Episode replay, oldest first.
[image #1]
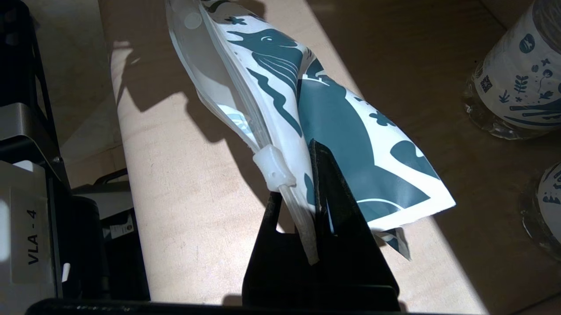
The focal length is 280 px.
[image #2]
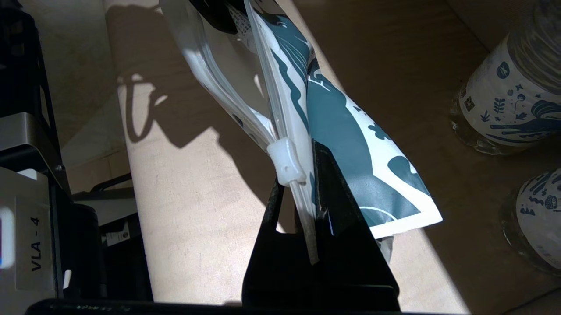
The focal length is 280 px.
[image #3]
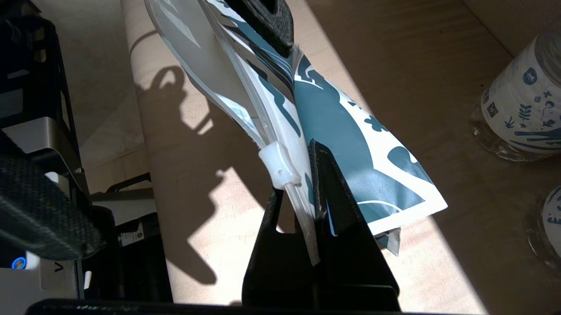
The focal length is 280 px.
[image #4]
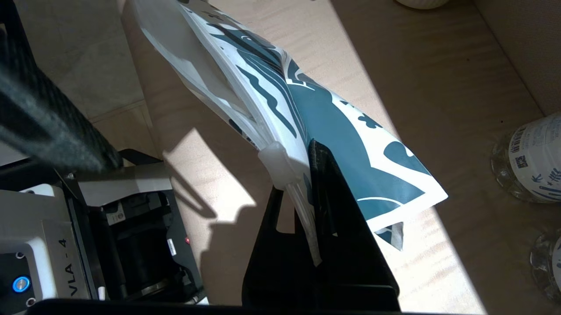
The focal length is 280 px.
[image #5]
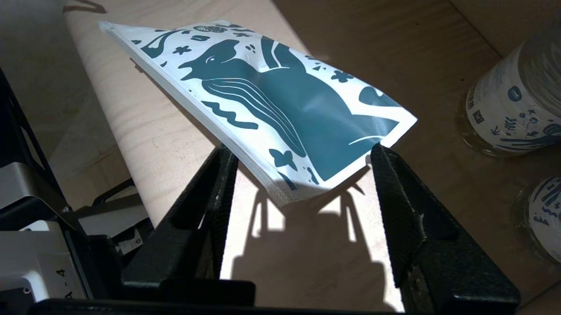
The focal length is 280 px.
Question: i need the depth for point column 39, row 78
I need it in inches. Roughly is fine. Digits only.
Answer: 47

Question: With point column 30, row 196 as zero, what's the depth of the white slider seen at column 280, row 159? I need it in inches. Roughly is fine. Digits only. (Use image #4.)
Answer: -8

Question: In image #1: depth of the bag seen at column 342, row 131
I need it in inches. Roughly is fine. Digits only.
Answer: 5

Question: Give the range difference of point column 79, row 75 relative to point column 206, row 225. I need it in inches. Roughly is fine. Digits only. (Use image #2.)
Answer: 41

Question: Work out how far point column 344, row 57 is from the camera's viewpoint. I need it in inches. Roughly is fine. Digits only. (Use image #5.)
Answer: 11

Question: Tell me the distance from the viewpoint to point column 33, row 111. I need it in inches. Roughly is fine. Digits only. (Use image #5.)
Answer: 45

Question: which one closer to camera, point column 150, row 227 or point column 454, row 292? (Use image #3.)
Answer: point column 454, row 292

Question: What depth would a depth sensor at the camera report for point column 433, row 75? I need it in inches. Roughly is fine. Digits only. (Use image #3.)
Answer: 10

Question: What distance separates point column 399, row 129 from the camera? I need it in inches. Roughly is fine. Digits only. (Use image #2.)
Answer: 10

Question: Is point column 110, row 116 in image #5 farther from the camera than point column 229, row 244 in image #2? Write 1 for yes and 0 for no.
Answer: 1

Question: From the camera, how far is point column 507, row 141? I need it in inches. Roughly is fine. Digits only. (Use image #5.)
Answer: 8

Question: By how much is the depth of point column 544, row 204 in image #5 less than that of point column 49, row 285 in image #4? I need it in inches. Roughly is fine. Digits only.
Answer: 3

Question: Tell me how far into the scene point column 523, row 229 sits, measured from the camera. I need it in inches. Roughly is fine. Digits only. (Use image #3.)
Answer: 8

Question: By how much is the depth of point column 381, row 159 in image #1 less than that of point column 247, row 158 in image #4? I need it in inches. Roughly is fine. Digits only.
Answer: 5

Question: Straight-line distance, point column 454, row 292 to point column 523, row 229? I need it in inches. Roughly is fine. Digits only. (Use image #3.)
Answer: 3

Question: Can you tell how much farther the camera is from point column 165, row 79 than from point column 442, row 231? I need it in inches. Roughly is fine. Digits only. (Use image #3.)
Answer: 3

